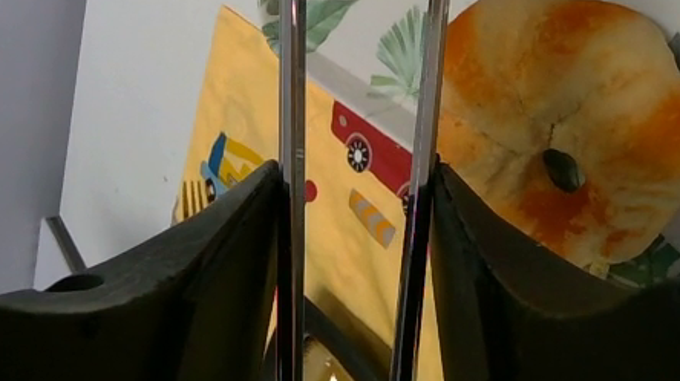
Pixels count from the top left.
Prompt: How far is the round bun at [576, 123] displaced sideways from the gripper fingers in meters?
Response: right 0.072

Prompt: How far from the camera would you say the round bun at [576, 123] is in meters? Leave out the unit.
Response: 0.204

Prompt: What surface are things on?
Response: A white, table-like surface.

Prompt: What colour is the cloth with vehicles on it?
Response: The cloth is yellow.

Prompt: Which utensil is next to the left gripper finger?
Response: Fork

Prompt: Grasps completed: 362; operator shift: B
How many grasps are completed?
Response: 362 grasps have been completed.

